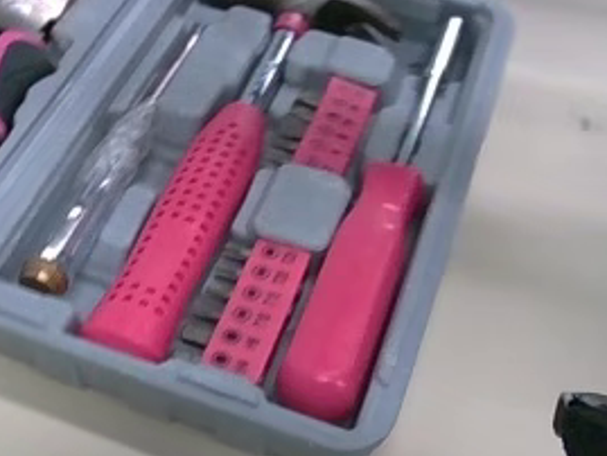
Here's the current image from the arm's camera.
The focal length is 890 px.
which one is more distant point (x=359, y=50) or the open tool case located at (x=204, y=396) I'd go with point (x=359, y=50).
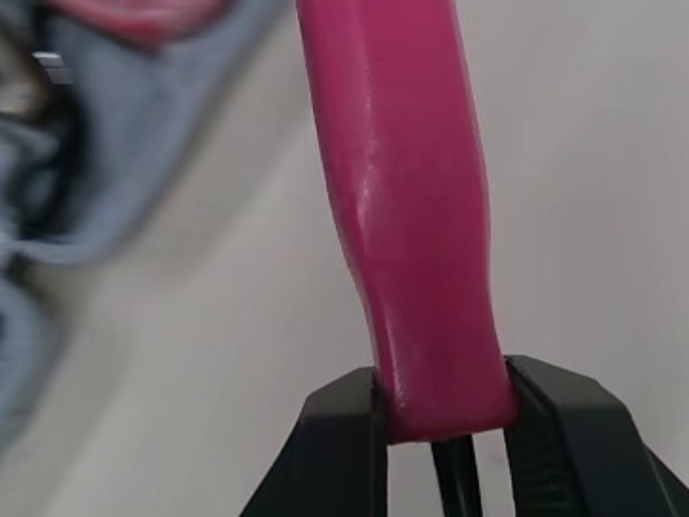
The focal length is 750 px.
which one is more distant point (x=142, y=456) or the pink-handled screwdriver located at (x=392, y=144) I'd go with point (x=142, y=456).
